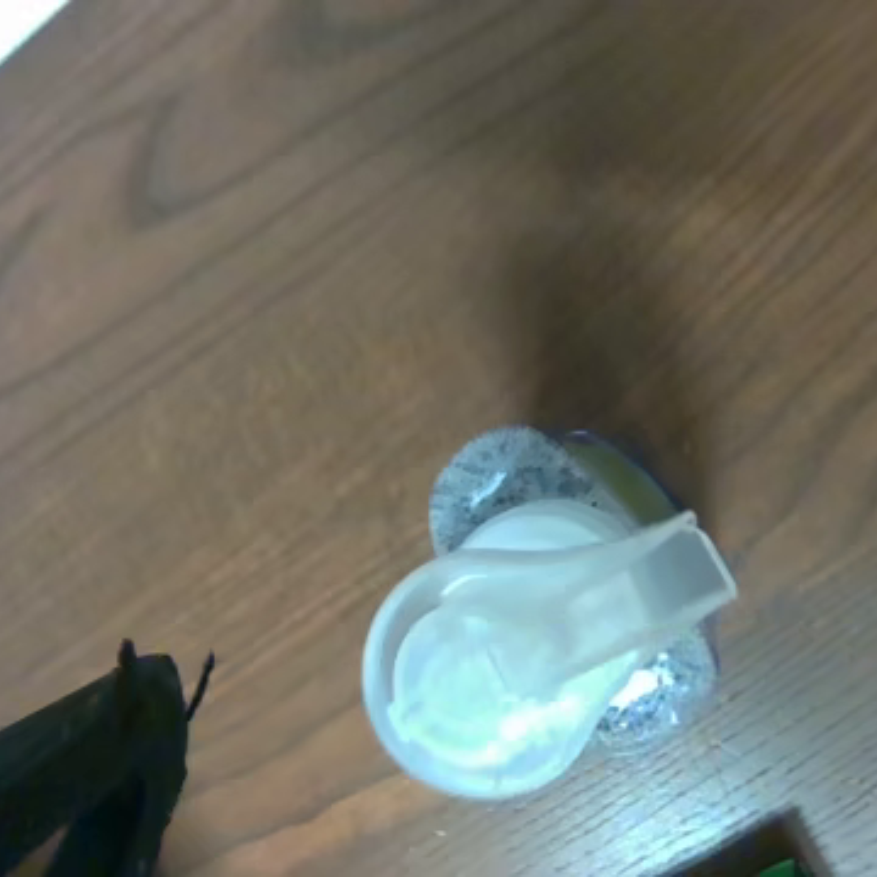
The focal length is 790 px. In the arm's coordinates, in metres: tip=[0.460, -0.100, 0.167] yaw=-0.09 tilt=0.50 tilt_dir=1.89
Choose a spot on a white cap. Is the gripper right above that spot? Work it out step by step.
White cap: pixel (471, 634)
Going straight down, the gripper lands at: (579, 691)
Gap right in the image ≈ -0.016 m
Gap up in the image ≈ 0.007 m
Image right, in the arm's axes = (cos(yaw), sin(yaw)) = (cos(-0.09), sin(-0.09)) = (0.996, -0.090)
Image up, in the arm's axes = (-sin(yaw), cos(yaw)) = (0.090, 0.996)
Move = gap right · image right + gap up · image up = -0.016 · (0.996, -0.090) + 0.007 · (0.090, 0.996) = (-0.015, 0.008) m
Goal = tip + move = (0.460, -0.100) + (-0.015, 0.008) = (0.445, -0.092) m
Length of the move = √((-0.015)² + 0.008²) = 0.017 m
Lined up (within 0.02 m)? 0.017 < 0.02, so yes
